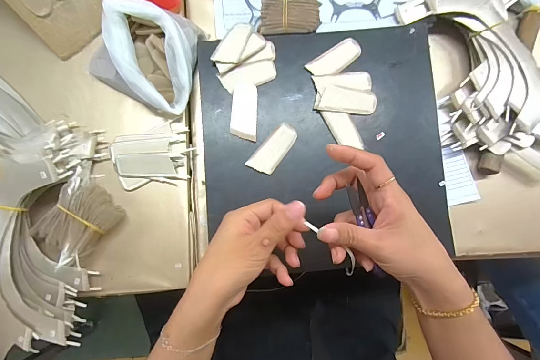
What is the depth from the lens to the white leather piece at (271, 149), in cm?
37.2
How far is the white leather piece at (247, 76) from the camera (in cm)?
37.9
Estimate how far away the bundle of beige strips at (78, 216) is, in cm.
36.5
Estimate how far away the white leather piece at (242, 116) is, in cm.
37.4
